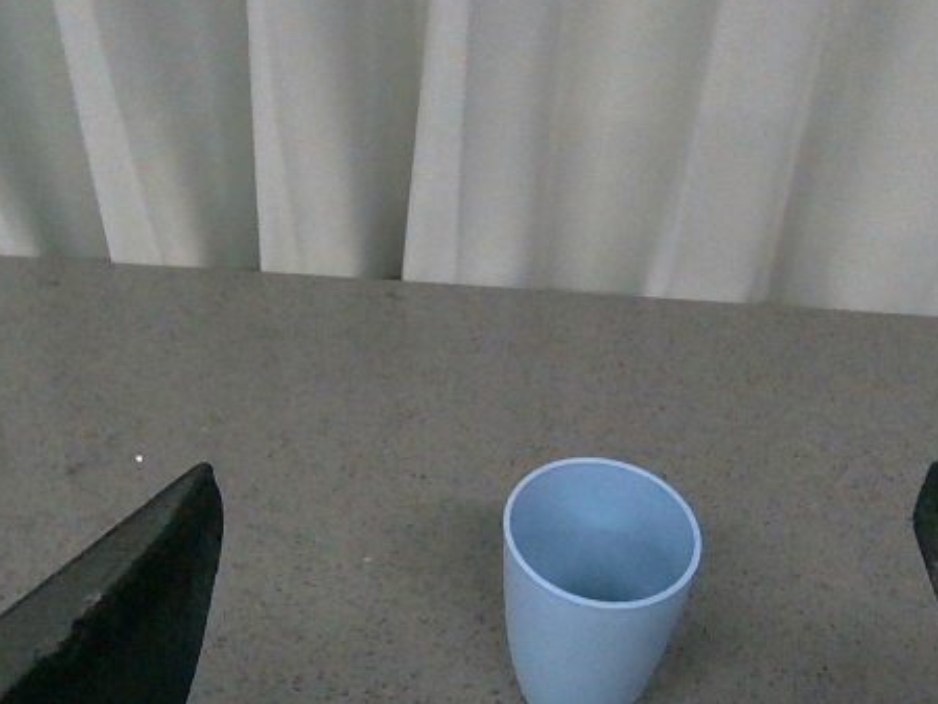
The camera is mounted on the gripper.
- Measure the sideways offset of the blue cup from the jaws. Tell me briefly.
- 45 mm right.
- How much reach is still needed along the approach axis to get level with the blue cup? Tell me briefly.
- 200 mm ahead.
- Homework: in the wrist camera image, how far above or below the gripper axis is the blue cup? Answer in a sentence.
- Moving 204 mm down aligns it.
